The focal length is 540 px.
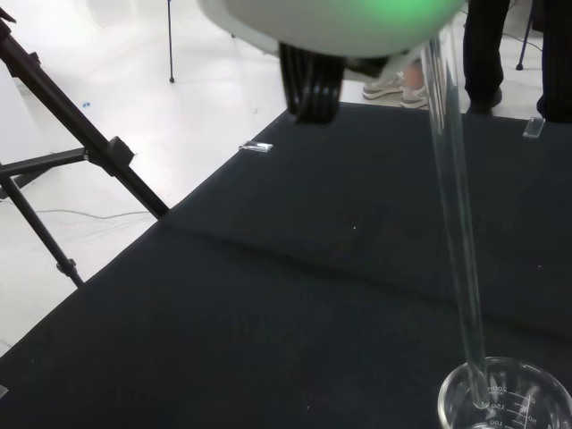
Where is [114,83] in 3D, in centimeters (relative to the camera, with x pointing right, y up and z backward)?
(-97.4, 74.1, -308.5)

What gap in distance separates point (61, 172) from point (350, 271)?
2.105 m

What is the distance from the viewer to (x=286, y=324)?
481 mm

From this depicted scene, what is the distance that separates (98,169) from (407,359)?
210.5 cm

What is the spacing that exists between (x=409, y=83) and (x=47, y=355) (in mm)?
1996

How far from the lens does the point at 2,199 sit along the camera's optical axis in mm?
2259

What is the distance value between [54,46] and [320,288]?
382.3 cm

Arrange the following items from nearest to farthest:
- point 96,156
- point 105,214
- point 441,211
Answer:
point 441,211 → point 96,156 → point 105,214

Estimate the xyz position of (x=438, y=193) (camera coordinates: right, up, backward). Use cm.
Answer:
(16.5, 2.4, -60.2)

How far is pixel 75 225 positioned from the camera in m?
2.004

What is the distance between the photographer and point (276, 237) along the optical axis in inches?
22.90

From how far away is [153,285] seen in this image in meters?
0.550

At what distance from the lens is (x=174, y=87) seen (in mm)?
2918

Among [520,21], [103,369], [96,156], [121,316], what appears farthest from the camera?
[520,21]

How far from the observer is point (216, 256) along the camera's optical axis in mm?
571

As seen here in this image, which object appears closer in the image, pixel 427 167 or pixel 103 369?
pixel 103 369

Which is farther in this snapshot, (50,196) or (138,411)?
(50,196)

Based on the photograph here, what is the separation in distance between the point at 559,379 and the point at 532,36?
105.76 inches

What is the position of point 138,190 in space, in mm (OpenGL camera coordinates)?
(-178, 29, -647)

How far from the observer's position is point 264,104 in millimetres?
2593

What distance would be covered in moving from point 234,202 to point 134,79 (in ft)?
8.782

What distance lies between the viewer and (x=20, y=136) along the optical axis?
246.1 centimetres

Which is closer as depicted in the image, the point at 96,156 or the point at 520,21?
the point at 96,156
